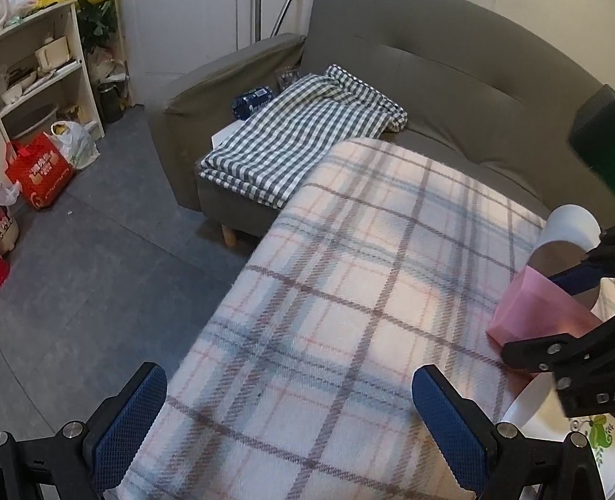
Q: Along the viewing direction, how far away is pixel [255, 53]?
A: 0.685 m
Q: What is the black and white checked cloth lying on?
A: The sofa seat
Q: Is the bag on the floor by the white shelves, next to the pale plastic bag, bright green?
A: No, that bag is red.
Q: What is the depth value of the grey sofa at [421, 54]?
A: 0.656 m
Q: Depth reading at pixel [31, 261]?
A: 0.727 m
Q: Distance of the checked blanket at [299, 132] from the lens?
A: 0.615 m
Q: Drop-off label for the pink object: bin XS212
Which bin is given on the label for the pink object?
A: Bin XS212
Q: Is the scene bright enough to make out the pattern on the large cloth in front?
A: Yes, it's clearly lit
